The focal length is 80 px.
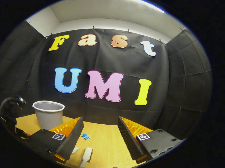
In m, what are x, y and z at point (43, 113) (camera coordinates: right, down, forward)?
(-0.331, 0.171, 0.217)

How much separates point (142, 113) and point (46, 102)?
0.919 m

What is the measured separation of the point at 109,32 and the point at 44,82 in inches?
44.06

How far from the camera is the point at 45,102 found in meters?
0.370

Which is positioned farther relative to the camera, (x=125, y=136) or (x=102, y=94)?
(x=102, y=94)

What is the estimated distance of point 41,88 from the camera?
625 millimetres

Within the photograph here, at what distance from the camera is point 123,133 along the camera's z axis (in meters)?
0.099

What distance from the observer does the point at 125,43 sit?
2.492 ft

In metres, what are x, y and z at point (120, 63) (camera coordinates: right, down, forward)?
(0.082, -0.234, 0.733)

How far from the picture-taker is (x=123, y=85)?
2.368 feet

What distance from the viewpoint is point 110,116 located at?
2.272 feet

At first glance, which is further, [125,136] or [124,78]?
[124,78]

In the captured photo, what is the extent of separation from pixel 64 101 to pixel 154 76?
1.037 m

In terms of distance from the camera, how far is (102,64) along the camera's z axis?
717 mm

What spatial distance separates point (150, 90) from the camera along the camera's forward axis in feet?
2.453

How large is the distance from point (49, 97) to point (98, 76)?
2.122ft

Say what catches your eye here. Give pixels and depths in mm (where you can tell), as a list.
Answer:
- bin (49, 114): 244 mm
- white broom (87, 154)

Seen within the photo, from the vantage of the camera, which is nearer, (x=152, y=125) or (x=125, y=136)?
(x=125, y=136)
